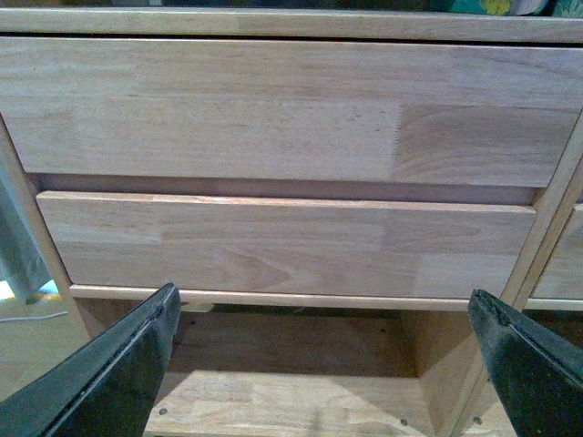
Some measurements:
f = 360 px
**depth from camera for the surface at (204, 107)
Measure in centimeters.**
33.6 cm.

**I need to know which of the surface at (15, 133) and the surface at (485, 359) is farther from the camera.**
The surface at (15, 133).

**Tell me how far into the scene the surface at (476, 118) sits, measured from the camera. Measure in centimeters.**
33.3 cm.

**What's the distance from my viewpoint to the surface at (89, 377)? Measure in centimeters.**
6.5 cm.

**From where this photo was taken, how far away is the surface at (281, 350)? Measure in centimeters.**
81.0 cm.

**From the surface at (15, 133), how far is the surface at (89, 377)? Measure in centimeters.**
39.3 cm.

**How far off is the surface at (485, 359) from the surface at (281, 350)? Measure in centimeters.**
76.2 cm.

